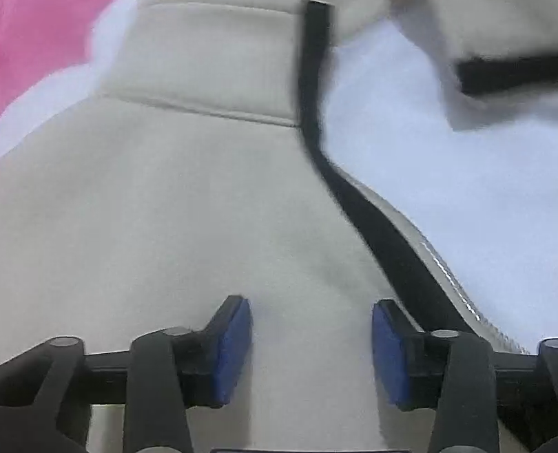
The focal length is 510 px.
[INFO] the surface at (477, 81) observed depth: 0.189m
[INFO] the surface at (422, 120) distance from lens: 0.208m
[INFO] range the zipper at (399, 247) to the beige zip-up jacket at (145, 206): 0.086m
